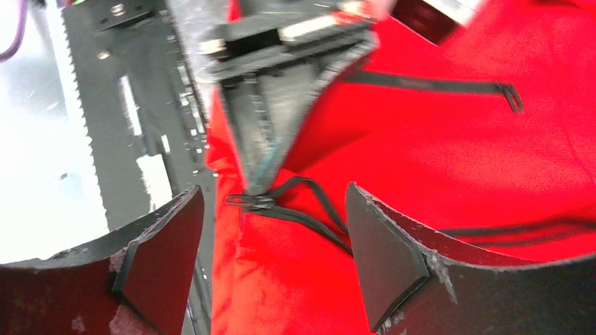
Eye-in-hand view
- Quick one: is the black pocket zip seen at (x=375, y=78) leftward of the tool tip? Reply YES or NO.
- NO
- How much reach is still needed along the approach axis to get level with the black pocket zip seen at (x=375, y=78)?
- 0.174 metres
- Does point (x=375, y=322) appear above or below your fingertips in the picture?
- below
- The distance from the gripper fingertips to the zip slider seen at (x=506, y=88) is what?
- 0.273 metres
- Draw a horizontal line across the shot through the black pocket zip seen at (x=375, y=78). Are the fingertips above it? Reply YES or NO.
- NO
